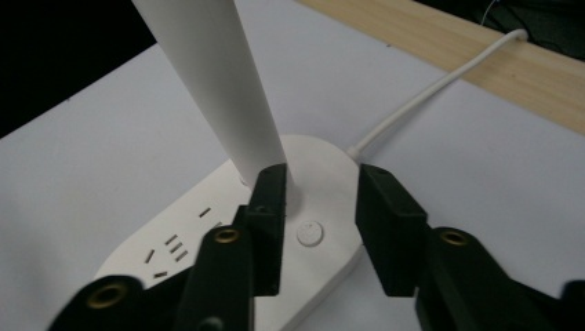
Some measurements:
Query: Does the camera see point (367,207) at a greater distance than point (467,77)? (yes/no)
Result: No
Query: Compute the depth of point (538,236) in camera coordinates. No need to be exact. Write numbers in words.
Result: Seventeen centimetres
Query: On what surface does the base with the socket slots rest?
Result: The base rests on a pale, flat surface.
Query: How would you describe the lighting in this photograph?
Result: The lighting is rather dim, with very dark areas in the upper corners.
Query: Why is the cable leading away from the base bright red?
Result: The cable is white, not red.
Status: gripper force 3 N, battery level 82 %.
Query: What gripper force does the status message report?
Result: 3 N
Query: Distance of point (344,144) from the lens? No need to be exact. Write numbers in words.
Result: Twenty-three centimetres
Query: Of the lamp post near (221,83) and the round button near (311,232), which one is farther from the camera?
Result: The round button
